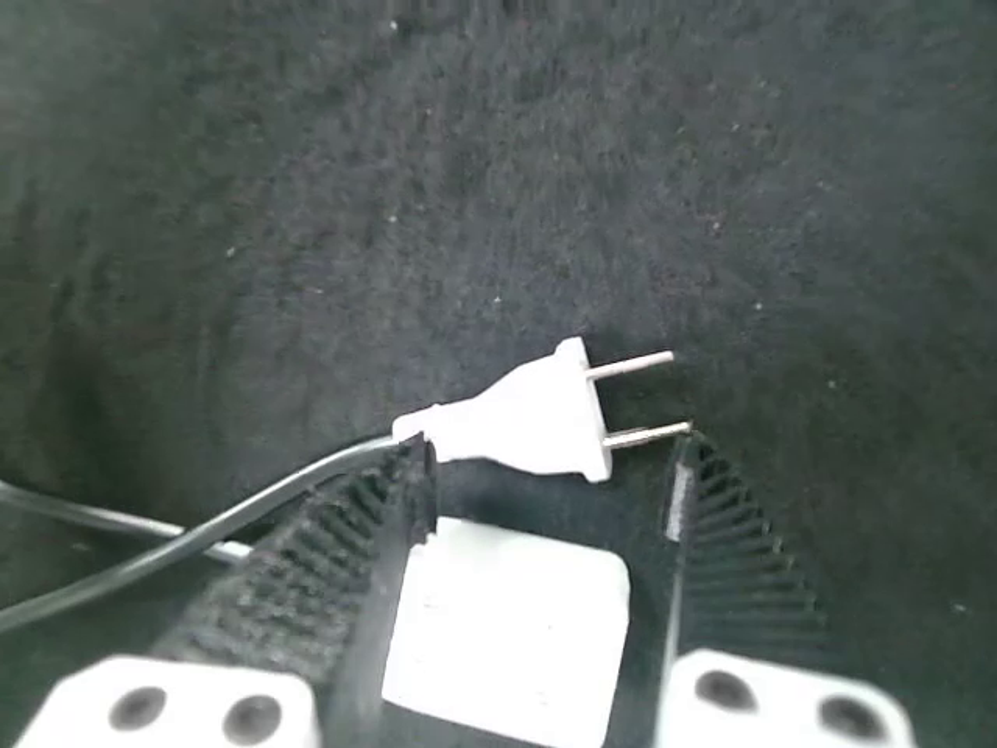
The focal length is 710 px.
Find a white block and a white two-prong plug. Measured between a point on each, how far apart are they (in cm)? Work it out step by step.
White block: at (508, 624), depth ≈ 13.2 cm
White two-prong plug: at (521, 421), depth ≈ 12.6 cm
Offset in the image plane ≈ 3.8 cm
Depth offset = 13.2 − 12.6 = 0.6 cm
Straight-line distance = √(offset in the image plane² + depth offset²) = √(3.8² + 0.6²) = 3.8 cm
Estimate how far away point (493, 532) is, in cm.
13.7
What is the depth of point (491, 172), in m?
0.129
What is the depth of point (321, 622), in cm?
8.7
